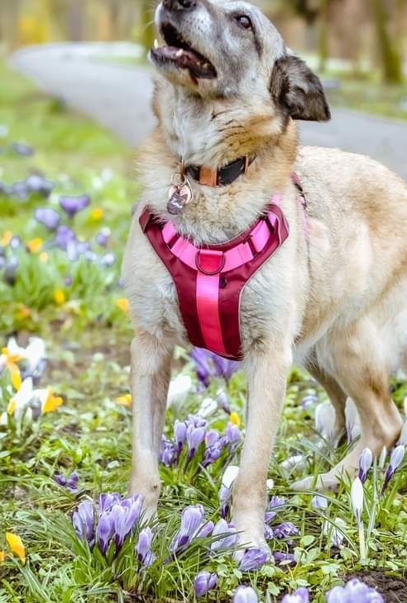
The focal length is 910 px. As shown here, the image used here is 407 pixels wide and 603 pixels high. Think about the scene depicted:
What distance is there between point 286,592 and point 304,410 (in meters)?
1.49

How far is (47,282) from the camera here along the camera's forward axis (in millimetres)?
5585

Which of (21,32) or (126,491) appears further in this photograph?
(21,32)

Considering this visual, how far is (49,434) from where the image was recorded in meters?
4.12

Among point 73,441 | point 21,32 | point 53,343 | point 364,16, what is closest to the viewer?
point 73,441

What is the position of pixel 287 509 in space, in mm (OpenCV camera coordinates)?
(321, 795, 3521)

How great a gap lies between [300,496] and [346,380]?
0.51 meters

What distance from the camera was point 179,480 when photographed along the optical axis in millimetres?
3583

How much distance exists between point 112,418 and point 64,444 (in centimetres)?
46

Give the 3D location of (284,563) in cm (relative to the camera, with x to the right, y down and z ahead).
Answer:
(28, 90, 317)

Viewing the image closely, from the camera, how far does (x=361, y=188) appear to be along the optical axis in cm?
388

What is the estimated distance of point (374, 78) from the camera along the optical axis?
91.4ft

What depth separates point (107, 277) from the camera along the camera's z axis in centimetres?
576

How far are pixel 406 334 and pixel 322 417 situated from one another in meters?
0.52

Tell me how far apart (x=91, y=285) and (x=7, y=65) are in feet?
101

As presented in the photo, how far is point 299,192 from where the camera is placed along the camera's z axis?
3609 millimetres

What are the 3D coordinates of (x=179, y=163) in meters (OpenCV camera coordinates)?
(-0.09, -0.51, 3.40)

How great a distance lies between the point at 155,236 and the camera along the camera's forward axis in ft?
10.9

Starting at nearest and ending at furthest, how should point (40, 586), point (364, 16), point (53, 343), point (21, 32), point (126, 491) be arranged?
point (40, 586), point (126, 491), point (53, 343), point (364, 16), point (21, 32)

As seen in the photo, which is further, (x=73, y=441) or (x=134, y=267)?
(x=73, y=441)

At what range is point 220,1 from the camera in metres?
3.63

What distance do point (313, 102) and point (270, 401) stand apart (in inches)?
44.6

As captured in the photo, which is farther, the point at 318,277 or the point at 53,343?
the point at 53,343
